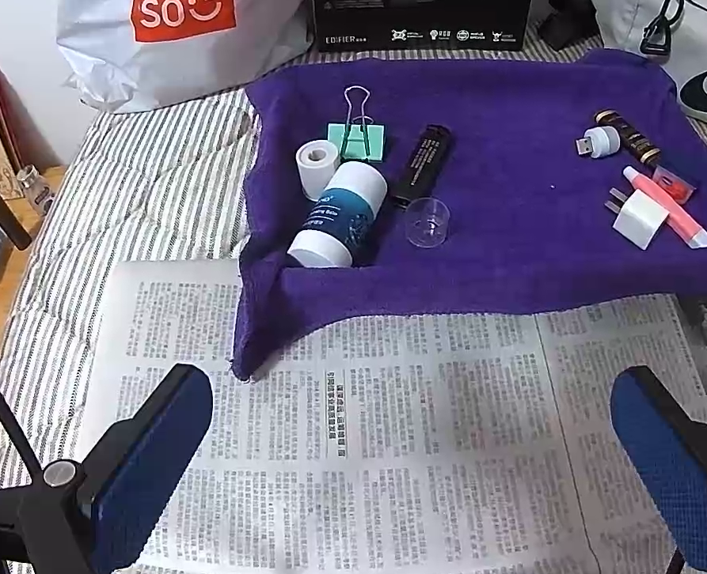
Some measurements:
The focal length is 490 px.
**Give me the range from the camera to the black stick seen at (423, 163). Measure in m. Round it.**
~0.32m

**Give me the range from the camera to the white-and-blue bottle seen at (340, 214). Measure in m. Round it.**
~0.27m

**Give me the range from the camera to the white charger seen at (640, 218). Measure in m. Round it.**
~0.27m

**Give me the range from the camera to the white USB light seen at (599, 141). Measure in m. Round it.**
~0.32m

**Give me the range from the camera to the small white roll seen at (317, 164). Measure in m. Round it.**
~0.30m

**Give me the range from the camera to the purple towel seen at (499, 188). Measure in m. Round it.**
~0.32m

